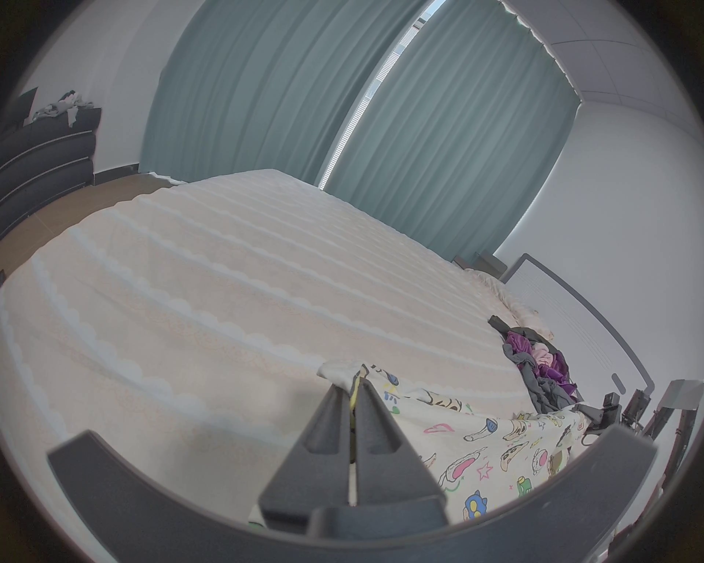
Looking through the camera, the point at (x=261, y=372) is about 15 centimetres away.
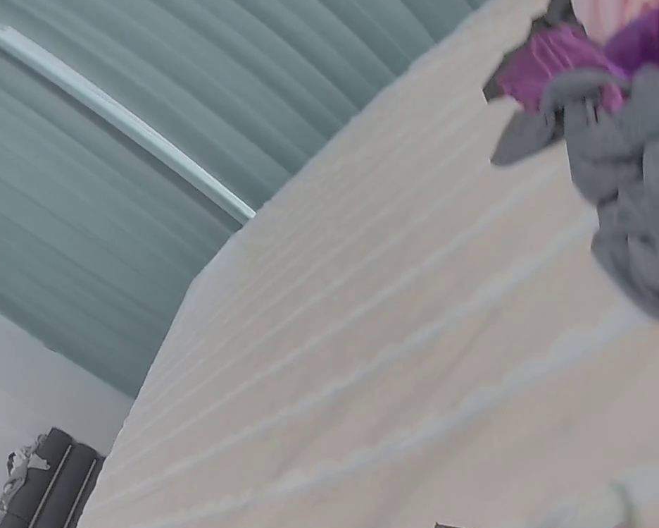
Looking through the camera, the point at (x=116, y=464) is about 59 centimetres away.
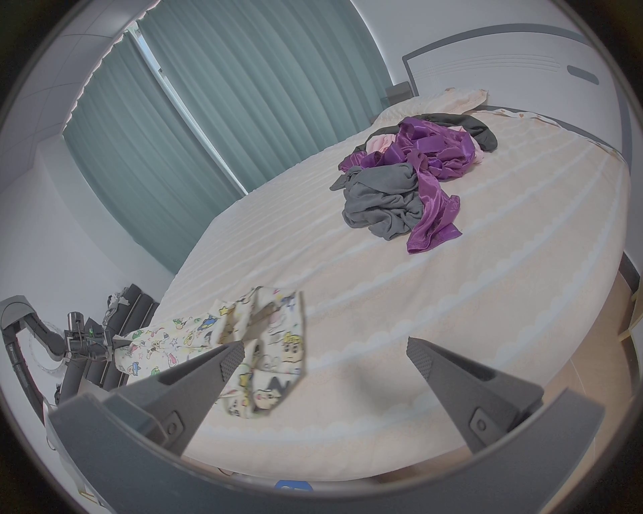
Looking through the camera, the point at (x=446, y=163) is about 28 centimetres away.
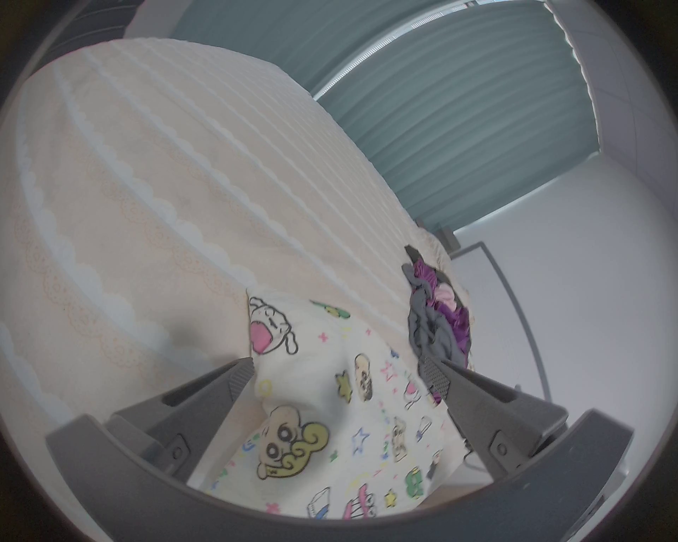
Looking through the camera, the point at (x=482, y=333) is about 101 centimetres away.
